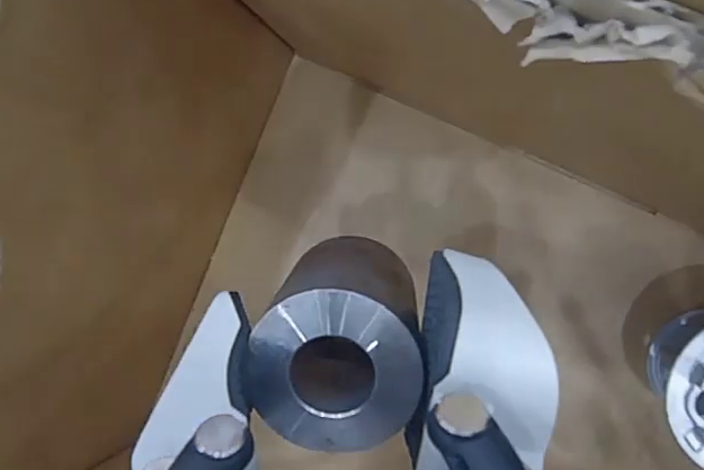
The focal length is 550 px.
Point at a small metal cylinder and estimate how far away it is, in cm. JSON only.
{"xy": [335, 353], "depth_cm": 11.6}
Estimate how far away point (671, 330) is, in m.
0.208
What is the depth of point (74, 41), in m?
0.143
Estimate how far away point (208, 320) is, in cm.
11.4
